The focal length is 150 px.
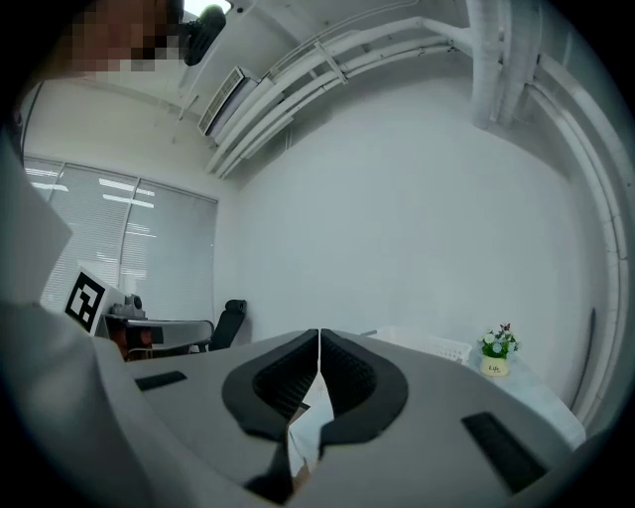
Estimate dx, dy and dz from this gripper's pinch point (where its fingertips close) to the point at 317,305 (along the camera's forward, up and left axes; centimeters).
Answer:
(94.8, -31.7, -0.7)

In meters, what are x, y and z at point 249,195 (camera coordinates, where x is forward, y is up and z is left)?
(1.851, 0.780, 0.905)

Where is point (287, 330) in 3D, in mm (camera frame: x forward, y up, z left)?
(1204, -664, 256)

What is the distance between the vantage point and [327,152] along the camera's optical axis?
1.138 meters

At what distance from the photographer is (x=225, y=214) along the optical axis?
190.6 cm

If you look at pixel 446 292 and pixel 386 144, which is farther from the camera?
pixel 386 144

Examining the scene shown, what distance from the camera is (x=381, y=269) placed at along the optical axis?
819 mm

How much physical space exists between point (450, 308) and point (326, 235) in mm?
865

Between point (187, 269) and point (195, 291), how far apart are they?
0.927 feet

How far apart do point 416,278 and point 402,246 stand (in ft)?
0.610

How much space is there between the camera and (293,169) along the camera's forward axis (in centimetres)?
137.7

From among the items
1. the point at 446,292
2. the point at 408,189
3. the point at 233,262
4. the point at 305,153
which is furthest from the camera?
the point at 233,262

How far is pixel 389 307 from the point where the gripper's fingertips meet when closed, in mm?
814

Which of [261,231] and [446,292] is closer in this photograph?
[446,292]

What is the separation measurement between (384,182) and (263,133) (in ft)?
4.581

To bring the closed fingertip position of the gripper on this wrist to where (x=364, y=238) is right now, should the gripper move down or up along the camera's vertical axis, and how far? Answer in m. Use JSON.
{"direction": "up", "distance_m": 0.147}

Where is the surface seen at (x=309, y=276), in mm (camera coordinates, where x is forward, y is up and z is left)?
(1122, -168, 60)

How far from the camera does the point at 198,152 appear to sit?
1611 mm

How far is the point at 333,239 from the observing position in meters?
1.027

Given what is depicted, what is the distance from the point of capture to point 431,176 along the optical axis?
2.234ft

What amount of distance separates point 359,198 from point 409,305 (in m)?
0.708

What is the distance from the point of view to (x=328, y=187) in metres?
1.097

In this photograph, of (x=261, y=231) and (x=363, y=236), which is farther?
(x=261, y=231)

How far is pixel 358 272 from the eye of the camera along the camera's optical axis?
0.899 metres

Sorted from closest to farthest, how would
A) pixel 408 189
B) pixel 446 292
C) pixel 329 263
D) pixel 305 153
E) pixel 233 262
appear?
pixel 446 292 < pixel 408 189 < pixel 329 263 < pixel 305 153 < pixel 233 262

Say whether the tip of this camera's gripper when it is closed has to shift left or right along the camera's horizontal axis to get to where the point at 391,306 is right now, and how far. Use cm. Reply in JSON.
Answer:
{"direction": "right", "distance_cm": 41.9}

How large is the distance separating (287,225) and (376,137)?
101.6 centimetres
